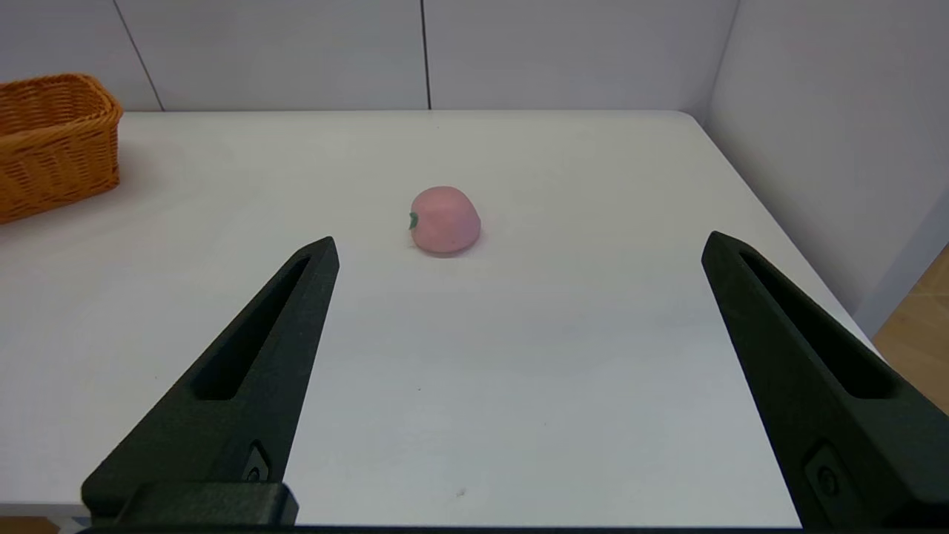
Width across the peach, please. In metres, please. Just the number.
0.063
